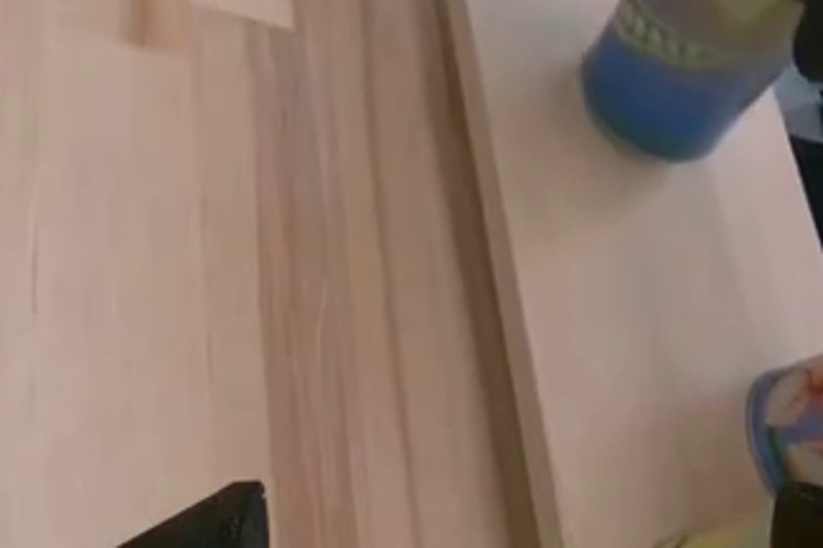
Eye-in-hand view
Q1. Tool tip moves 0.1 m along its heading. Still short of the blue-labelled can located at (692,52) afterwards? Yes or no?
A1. Yes

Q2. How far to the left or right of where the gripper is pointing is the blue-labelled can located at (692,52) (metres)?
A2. Right: 0.07 m

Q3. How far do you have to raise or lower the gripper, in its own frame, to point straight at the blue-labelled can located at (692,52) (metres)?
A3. Up: 0.06 m

